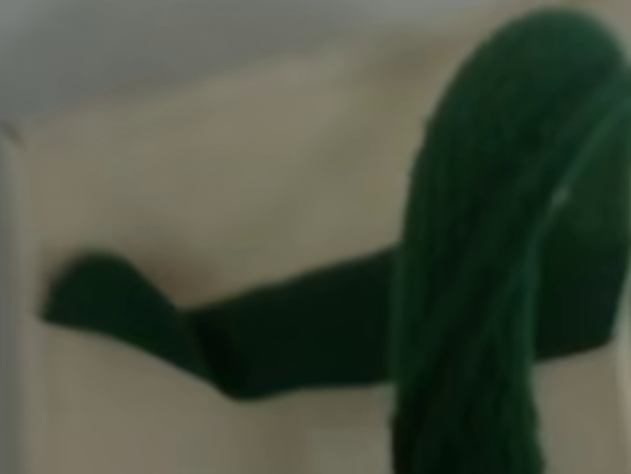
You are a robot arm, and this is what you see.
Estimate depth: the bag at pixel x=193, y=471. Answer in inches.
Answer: 16 inches.
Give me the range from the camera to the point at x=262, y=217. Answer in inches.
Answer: 17 inches.
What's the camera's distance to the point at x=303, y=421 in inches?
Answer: 17 inches.
